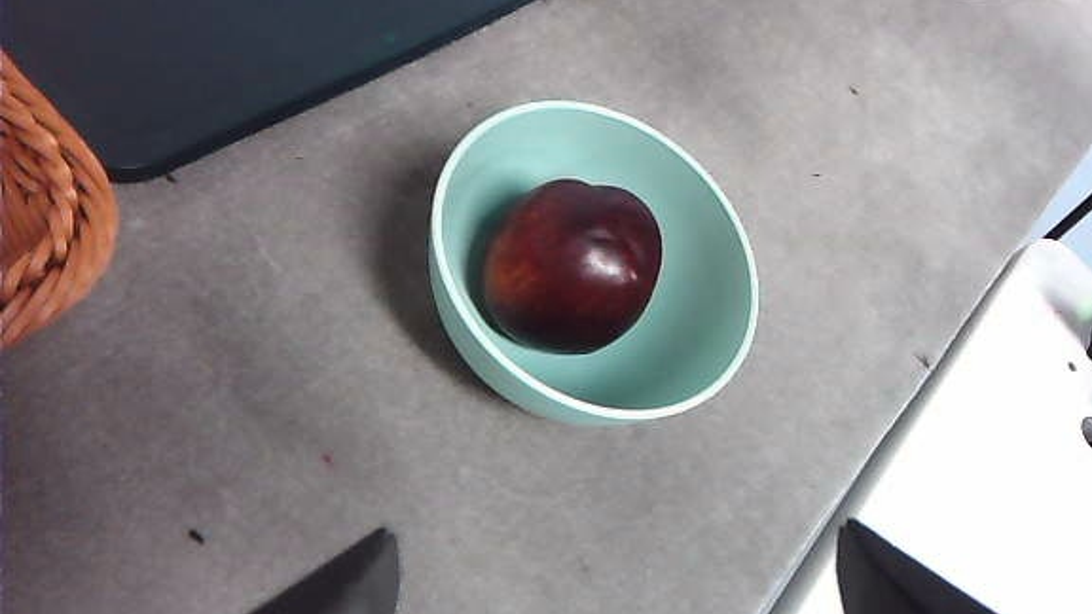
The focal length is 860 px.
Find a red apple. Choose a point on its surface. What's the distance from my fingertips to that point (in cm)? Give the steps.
Where the fingertips would meet: pixel (627, 549), depth ≈ 12.3 cm
Red apple: pixel (575, 254), depth ≈ 28.6 cm
Forward = object depth - fingertip depth = 28.6 - 12.3 = 16.3 cm
Right of the fingertips ≈ -1.6 cm
Down from the fingertips ≈ -5.9 cm
Straight-line distance = √(forward² + right² + down²) = √(16.3² + (-1.6)² + (-5.9)²) = 17.4 cm
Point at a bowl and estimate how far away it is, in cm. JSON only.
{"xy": [685, 349], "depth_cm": 32.2}
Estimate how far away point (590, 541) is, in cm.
30.7
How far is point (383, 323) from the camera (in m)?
0.306
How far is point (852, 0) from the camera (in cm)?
51.2
